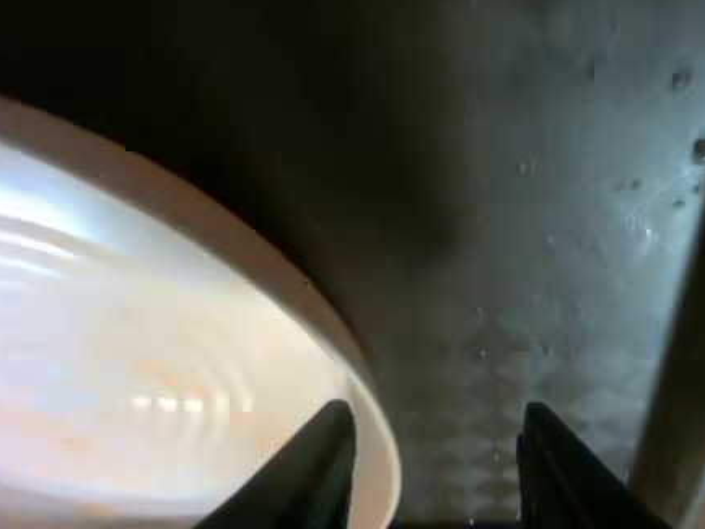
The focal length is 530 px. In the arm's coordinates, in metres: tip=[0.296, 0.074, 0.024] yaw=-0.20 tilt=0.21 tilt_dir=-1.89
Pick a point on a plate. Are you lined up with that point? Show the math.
Plate: at (111, 349)
Spot straight below the gripper: (437, 300)
Offset right in the picture ~ -0.076 m
Offset up in the picture ~ -0.011 m
Picture right, in the arm's axes = (cos(yaw), sin(yaw)) = (cos(-0.20), sin(-0.20)) = (0.980, -0.199)
Picture up, in the arm's axes = (-sin(yaw), cos(yaw)) = (0.199, 0.980)
Move = offset right * picture right + offset up * picture up = -0.076 * (0.980, -0.199) + (-0.011) * (0.199, 0.980) = (-0.077, 0.004) m
Goal = tip + move = (0.296, 0.074) + (-0.077, 0.004) = (0.219, 0.078) m
Distance to move = sqrt((-0.077)**2 + 0.004**2) = 0.077 m
Lined up (within 0.02 m)? 0.077 >= 0.02, so no
